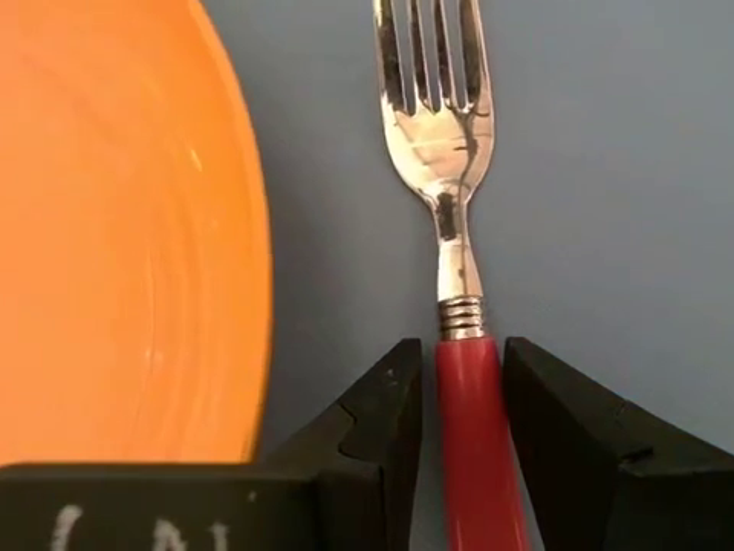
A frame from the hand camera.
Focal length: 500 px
**Which of these two is further from the camera: the point at (74, 360), the point at (555, 414)?**
the point at (74, 360)

**What distance is the point at (373, 88) from the camera at (cm)?**
roughly 13.2 centimeters

**What is the depth value of the point at (592, 351) (cm)?**
roughly 11.0 centimeters

**Give me the range from the camera to the point at (421, 492). (in cm)**
roughly 10.8 centimeters

